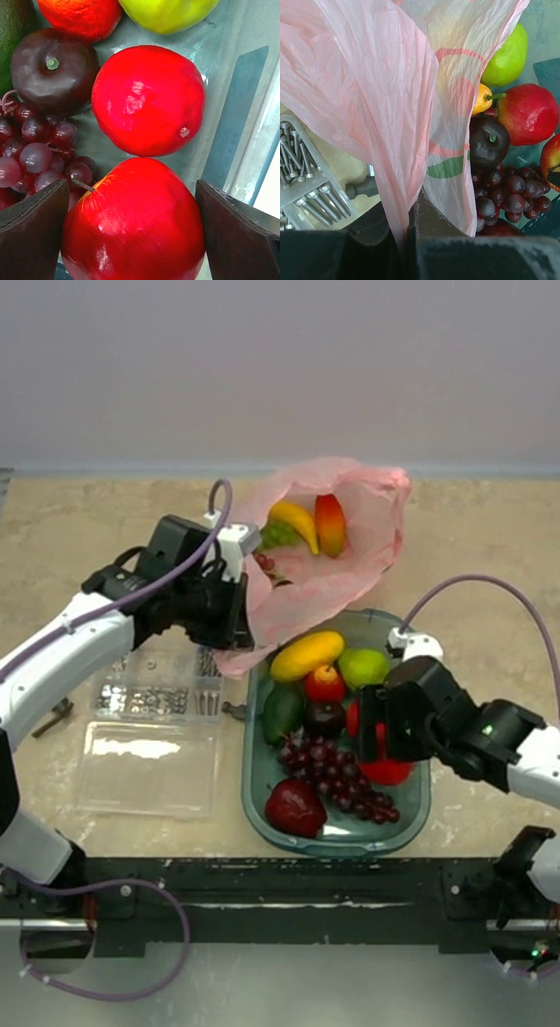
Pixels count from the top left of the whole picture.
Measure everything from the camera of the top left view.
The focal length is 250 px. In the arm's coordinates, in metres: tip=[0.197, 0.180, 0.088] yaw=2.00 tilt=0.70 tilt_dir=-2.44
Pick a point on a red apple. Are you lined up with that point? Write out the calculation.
Red apple: pixel (136, 227)
Going straight down, the gripper lands at: (133, 188)
Error right in the image: about 0.011 m
Error up in the image: about -0.003 m
Image right, in the arm's axes = (cos(yaw), sin(yaw)) = (cos(2.00), sin(2.00)) = (-0.416, 0.909)
Image up, in the arm's axes = (-sin(yaw), cos(yaw)) = (-0.909, -0.416)
Move = error right * image right + error up * image up = 0.011 * (-0.416, 0.909) + (-0.003) * (-0.909, -0.416) = (-0.002, 0.011) m
Goal = tip + move = (0.197, 0.180) + (-0.002, 0.011) = (0.195, 0.191) m
Distance to move = sqrt((-0.002)^2 + 0.011^2) = 0.011 m
Lined up (within 0.02 m)? 0.011 < 0.02, so yes
